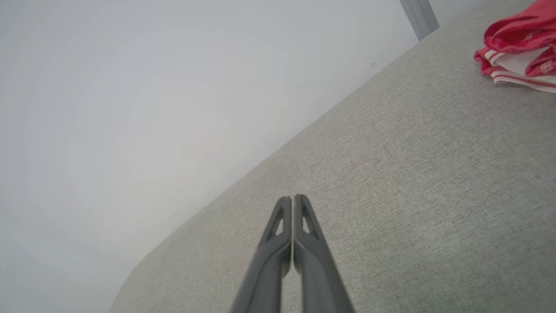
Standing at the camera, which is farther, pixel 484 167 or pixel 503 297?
pixel 484 167

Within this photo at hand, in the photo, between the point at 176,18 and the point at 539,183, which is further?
the point at 176,18

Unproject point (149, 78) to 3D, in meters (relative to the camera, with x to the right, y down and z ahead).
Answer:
(-0.242, -0.146, 0.462)

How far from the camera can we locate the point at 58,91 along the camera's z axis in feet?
1.485

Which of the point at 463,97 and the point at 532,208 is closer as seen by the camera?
the point at 532,208

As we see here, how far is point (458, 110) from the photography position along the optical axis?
0.212m

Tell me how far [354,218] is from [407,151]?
8.0 centimetres

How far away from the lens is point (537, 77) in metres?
0.163

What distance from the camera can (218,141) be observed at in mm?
536

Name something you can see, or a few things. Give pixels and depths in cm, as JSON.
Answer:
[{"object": "jersey", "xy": [543, 43], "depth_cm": 13.9}]

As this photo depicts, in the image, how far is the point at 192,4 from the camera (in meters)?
0.417

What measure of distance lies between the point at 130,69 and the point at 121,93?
51mm

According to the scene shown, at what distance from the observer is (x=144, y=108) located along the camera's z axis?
0.491 metres

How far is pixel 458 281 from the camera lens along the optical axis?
13.7 centimetres

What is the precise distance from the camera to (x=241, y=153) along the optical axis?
0.551 m

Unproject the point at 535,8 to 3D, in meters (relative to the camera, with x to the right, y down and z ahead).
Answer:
(0.180, -0.104, 0.153)

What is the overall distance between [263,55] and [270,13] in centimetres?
7.1

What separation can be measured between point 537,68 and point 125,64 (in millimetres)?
552
